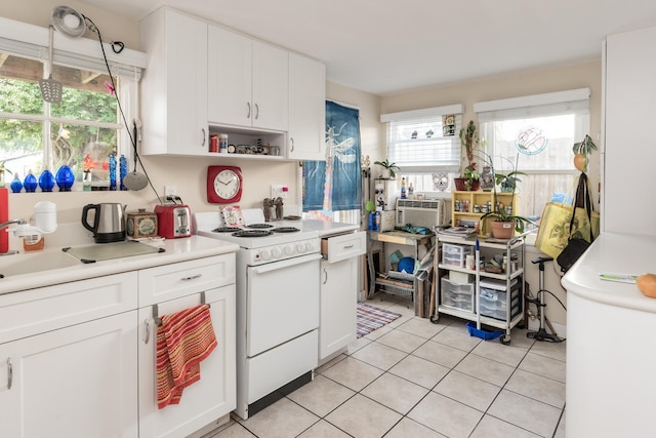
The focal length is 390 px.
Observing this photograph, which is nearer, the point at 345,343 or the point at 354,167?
the point at 345,343

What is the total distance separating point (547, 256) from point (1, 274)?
373 centimetres

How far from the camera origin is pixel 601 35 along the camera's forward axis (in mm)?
2650

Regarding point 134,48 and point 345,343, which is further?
point 345,343

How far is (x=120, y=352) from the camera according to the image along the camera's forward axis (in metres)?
1.70

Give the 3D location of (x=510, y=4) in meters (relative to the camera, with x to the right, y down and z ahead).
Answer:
(1.05, -1.22, 2.21)

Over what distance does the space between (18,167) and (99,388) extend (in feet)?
4.17

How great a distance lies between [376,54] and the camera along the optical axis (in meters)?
3.08

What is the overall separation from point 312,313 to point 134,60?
1926 millimetres

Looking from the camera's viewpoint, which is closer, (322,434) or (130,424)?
(130,424)

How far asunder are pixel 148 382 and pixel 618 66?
3.41 meters

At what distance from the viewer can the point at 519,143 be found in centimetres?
366

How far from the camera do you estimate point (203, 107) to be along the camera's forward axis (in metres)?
2.37

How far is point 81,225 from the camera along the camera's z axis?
2.19m

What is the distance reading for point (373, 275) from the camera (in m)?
4.35

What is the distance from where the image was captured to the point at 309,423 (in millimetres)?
2182

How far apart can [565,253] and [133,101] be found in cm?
324

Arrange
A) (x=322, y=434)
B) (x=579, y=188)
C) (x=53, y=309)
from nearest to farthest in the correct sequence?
(x=53, y=309), (x=322, y=434), (x=579, y=188)

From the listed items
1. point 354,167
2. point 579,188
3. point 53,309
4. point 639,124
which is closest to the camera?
point 53,309

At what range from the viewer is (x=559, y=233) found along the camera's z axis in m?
3.13

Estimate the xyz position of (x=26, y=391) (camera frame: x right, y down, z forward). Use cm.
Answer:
(-113, 64, 145)

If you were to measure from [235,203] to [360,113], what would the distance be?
6.48 feet

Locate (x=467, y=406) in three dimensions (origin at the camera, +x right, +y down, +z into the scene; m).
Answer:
(0.85, 1.14, 2.34)
